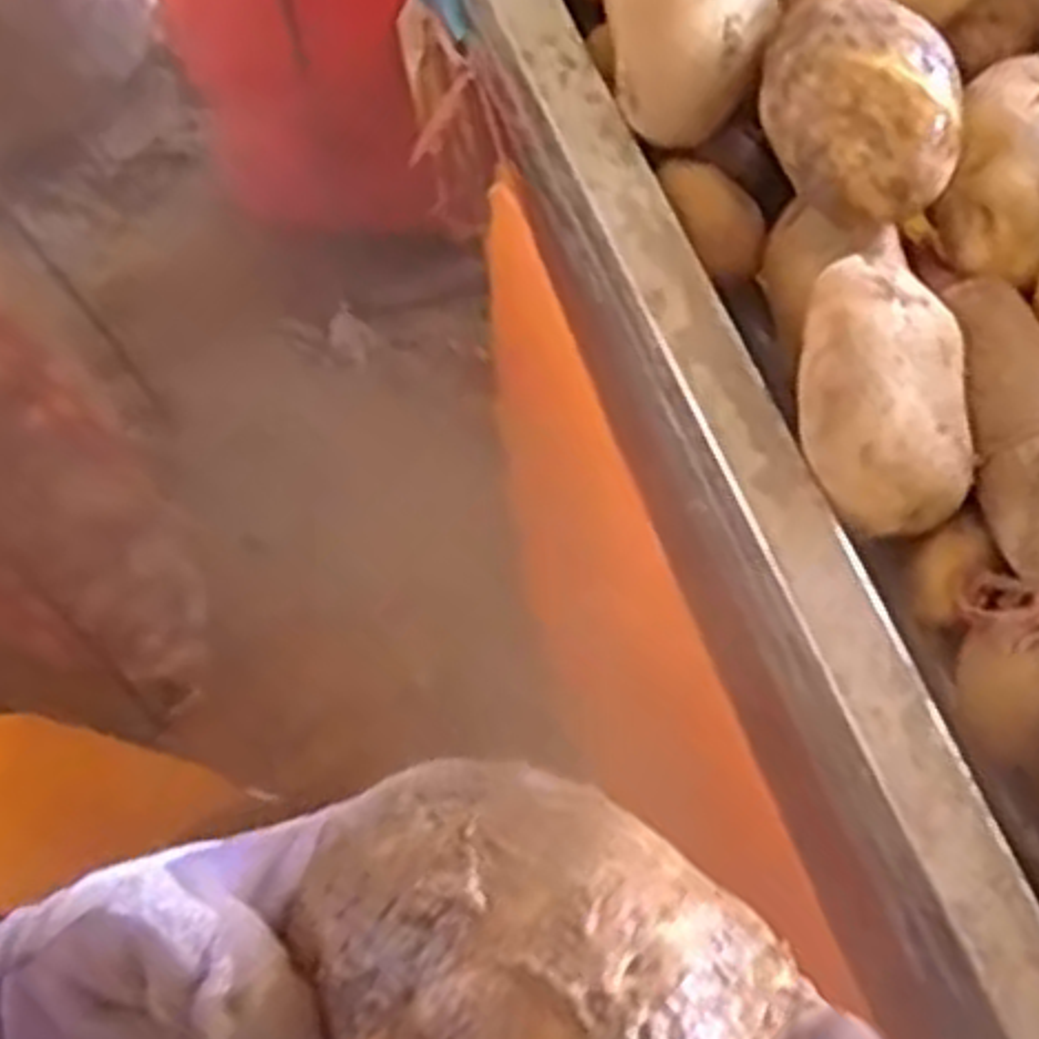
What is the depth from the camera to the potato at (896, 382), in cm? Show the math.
Edges: (878, 229), (910, 537)
True span parallel to the image plane ≈ 10.2 cm
Span in the image = √((910 - 878)² + (537 - 229)²) = 310 px
Focal length ≈ 1370 px
Depth = focal length × true span / span in the image = 1370 × 10.2 / 310 = 45.1 cm
